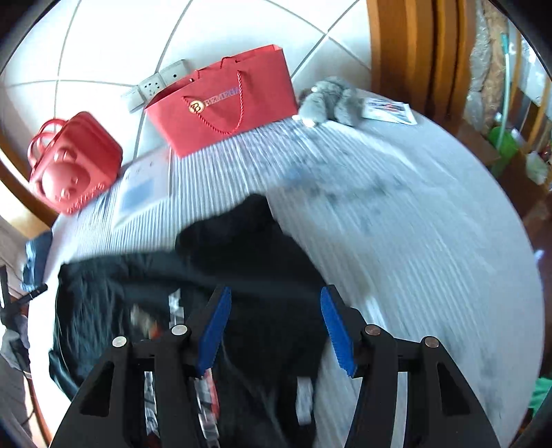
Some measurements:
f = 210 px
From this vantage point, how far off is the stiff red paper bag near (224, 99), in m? The depth is 0.32 m.
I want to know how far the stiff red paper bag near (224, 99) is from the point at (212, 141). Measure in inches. Around 4 in.
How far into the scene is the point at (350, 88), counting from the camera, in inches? Approximately 13 in.
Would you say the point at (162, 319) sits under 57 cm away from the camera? yes
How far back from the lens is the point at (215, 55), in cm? Roughly 47 cm.
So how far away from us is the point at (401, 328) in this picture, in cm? It's 18 cm away.
